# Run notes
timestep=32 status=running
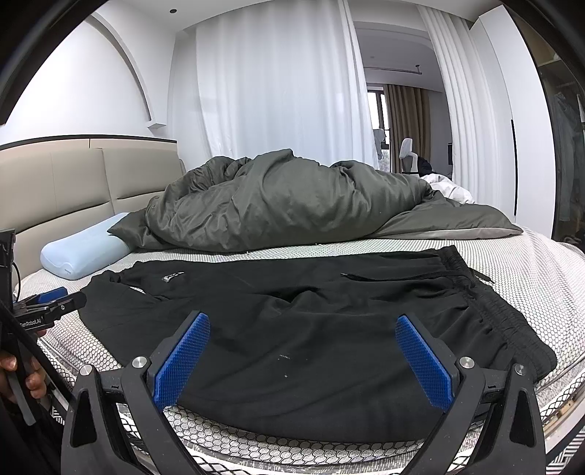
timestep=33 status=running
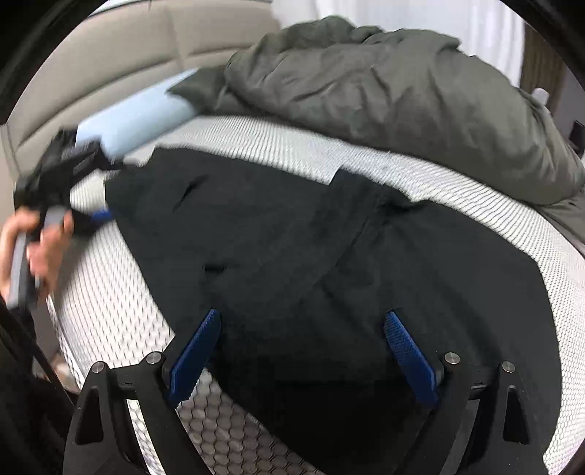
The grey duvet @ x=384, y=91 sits 14.8 inches from the camera.
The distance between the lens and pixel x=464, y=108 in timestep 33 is 11.6 inches.
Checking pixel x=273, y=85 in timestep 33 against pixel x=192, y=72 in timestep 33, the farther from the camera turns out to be pixel x=192, y=72 in timestep 33.
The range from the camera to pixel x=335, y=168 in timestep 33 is 14.7 inches.
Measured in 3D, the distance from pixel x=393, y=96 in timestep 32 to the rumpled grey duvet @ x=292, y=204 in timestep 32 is 144.4 inches.
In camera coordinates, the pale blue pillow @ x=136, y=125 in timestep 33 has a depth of 16.9 inches.
